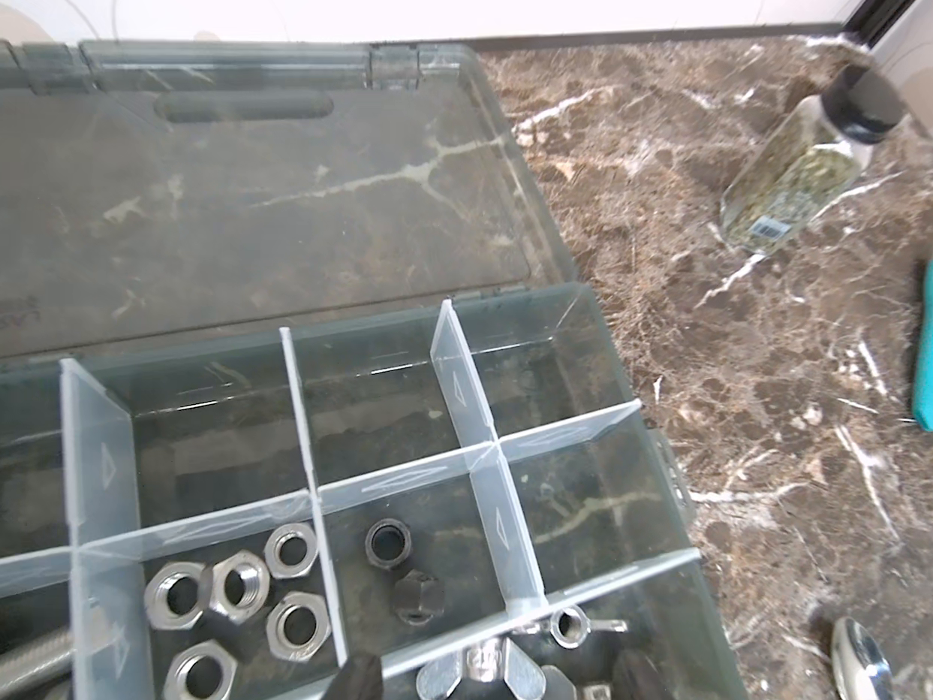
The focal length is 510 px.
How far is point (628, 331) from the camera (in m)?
0.31
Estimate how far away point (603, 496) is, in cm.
27.0
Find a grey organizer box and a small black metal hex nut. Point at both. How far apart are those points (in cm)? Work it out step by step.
Grey organizer box: pixel (8, 485), depth ≈ 20.8 cm
Small black metal hex nut: pixel (419, 595), depth ≈ 21.9 cm
Offset in the image plane ≈ 17.4 cm
Depth offset = 21.9 - 20.8 = 1.1 cm
Straight-line distance = sqrt(offset in the image plane^2 + depth offset^2) = sqrt(17.4^2 + 1.1^2) = 17.4 cm
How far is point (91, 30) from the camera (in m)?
0.31
